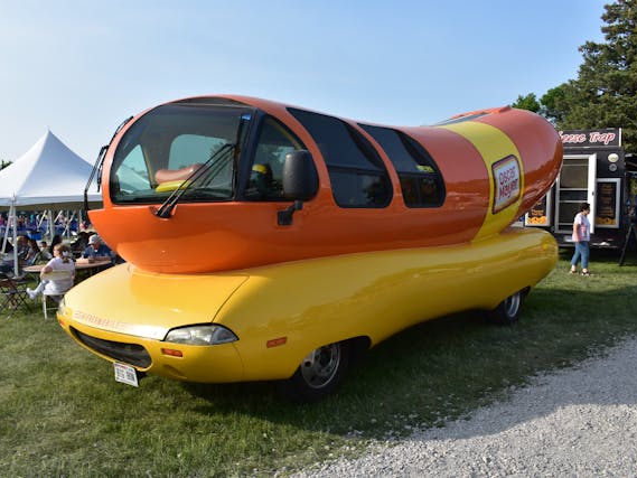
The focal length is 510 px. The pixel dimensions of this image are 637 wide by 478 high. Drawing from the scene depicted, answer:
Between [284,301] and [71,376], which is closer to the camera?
[284,301]

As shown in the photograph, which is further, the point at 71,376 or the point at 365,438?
the point at 71,376

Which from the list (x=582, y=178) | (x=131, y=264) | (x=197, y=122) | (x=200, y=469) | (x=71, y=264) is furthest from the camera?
(x=582, y=178)

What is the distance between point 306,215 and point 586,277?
27.8 feet

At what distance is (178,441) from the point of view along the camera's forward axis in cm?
350

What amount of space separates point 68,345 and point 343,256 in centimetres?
364

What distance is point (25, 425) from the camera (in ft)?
12.4

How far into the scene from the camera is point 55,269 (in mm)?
7439

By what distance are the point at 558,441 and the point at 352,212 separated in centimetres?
229

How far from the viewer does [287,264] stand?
404cm

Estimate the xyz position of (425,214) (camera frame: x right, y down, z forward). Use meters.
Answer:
(1.10, -0.25, 5.24)

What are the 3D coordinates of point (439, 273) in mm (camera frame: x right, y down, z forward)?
(1198, 343, 5060)

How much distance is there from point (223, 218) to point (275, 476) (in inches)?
68.0

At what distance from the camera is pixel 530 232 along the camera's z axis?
7.09 meters

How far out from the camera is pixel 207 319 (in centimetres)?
341

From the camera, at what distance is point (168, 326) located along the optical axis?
3.48m

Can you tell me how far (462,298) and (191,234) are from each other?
122 inches

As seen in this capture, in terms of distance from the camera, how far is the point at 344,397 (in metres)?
4.15

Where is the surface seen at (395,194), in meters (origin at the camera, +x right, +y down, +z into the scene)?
(0.74, -0.43, 4.88)

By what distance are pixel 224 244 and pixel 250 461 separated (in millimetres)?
1501

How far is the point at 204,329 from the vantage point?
3395mm

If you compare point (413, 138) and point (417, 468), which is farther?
point (413, 138)

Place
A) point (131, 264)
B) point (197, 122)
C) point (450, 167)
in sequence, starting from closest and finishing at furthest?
point (197, 122) < point (131, 264) < point (450, 167)
